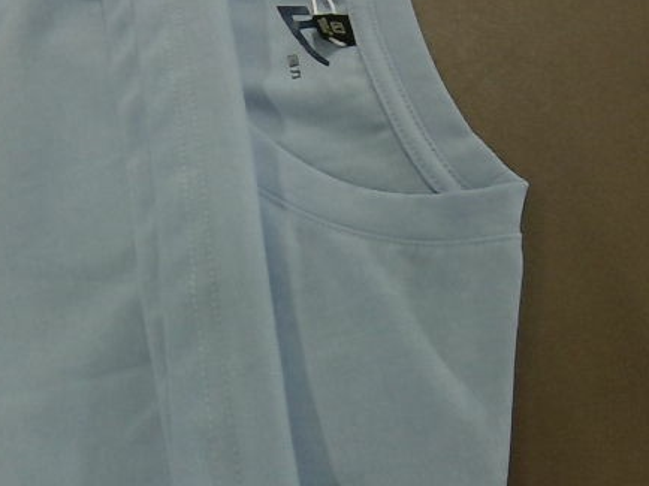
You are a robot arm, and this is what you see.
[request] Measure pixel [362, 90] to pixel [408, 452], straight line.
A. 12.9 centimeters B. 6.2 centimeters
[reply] A.
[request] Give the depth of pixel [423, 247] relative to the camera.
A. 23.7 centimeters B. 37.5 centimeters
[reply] A.
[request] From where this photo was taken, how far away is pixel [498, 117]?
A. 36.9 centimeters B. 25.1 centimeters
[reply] B.
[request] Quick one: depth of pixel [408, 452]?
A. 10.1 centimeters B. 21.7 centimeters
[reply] B.
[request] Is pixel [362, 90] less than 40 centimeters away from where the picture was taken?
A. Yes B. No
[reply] A.
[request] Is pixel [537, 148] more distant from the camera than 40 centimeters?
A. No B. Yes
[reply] A.
